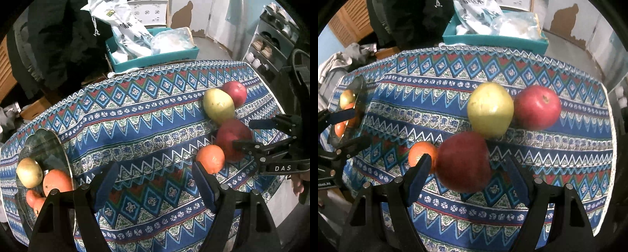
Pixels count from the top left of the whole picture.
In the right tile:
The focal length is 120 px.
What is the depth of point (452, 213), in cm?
13.9
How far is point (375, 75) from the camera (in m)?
0.274
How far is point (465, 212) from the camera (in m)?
0.138
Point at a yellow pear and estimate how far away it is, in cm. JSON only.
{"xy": [490, 109], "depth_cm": 13.8}
